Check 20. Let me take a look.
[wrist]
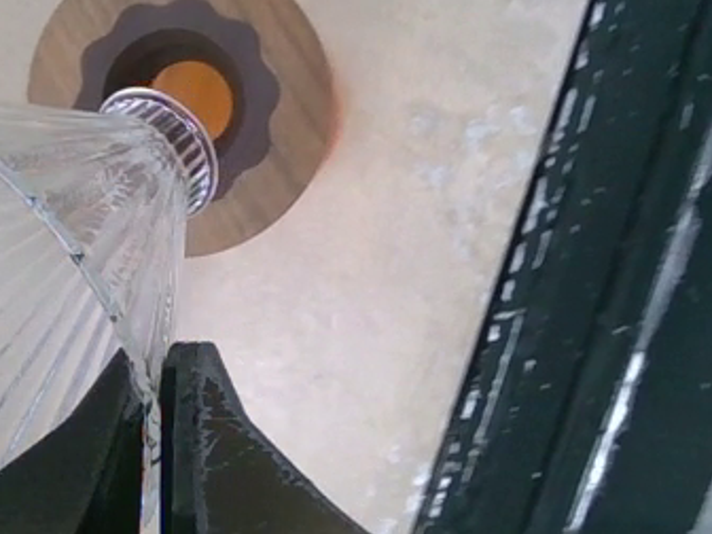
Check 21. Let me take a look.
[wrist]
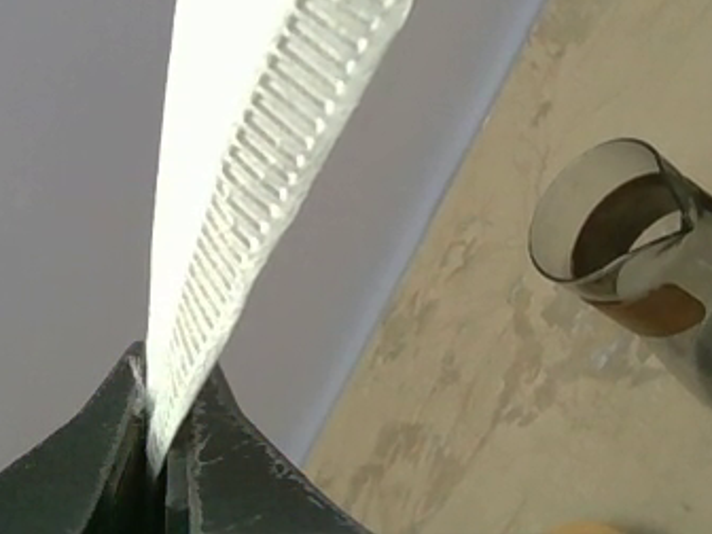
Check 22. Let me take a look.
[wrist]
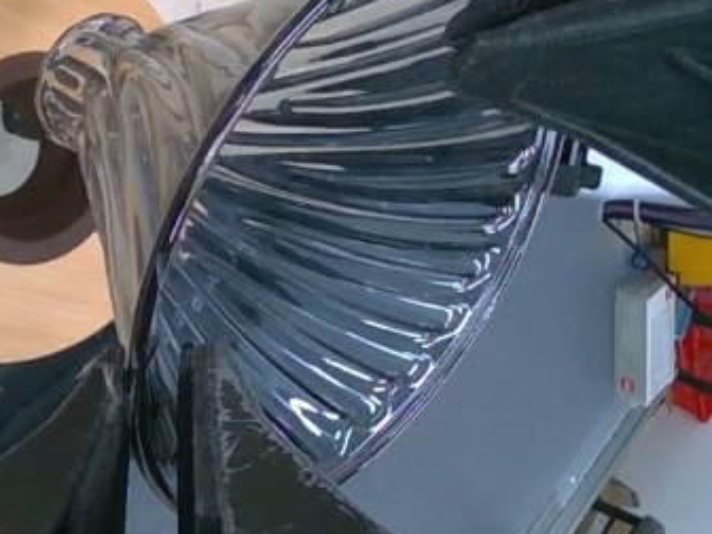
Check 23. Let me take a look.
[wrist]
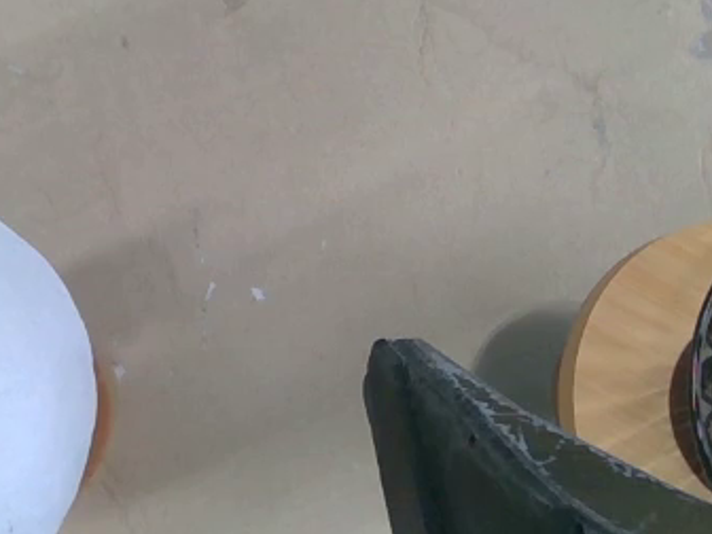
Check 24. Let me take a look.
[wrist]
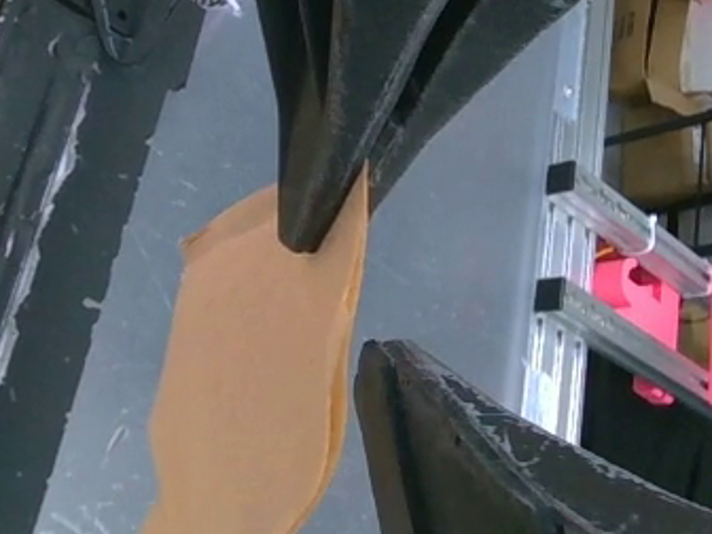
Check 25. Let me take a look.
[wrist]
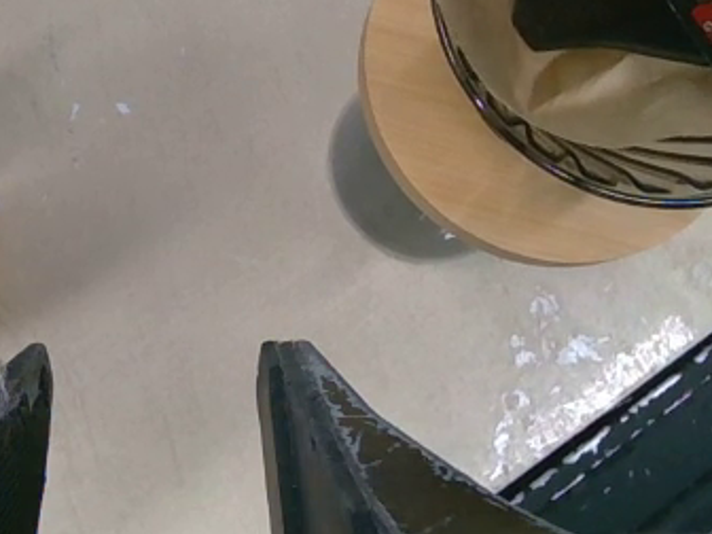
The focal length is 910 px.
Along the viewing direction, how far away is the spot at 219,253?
The spot at 219,253 appears at a camera distance of 39.9 cm.
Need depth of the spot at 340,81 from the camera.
From where the picture was taken, the spot at 340,81 is about 42.1 cm away.
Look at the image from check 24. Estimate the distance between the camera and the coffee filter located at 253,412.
The depth of the coffee filter located at 253,412 is 18.8 cm.
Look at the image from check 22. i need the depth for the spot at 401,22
The depth of the spot at 401,22 is 16.9 cm.
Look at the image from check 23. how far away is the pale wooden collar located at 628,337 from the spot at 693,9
The straight-line distance between the spot at 693,9 and the pale wooden collar located at 628,337 is 26.1 cm.
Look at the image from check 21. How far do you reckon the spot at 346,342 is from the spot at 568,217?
The spot at 346,342 and the spot at 568,217 sit about 37.1 cm from each other.
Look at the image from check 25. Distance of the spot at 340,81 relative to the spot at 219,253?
Between the spot at 219,253 and the spot at 340,81, the distance is 9.8 cm.
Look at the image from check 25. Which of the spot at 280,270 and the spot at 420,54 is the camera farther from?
Comparing the spot at 420,54 and the spot at 280,270, the more distant object is the spot at 280,270.
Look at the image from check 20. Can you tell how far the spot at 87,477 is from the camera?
The camera depth at the spot at 87,477 is 9.0 cm.
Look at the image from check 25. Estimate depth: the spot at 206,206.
The distance between the lens and the spot at 206,206 is 40.1 cm.
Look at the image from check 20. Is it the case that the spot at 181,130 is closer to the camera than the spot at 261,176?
yes
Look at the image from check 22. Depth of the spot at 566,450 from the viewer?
The camera depth at the spot at 566,450 is 89.9 cm.
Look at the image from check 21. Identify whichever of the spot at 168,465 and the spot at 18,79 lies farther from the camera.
When the spot at 168,465 and the spot at 18,79 are compared by camera distance, the farther is the spot at 18,79.
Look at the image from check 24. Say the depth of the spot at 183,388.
The image puts the spot at 183,388 at a depth of 22.1 cm.
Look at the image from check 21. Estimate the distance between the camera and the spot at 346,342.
The camera depth at the spot at 346,342 is 79.3 cm.
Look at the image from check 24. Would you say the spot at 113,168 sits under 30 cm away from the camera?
no
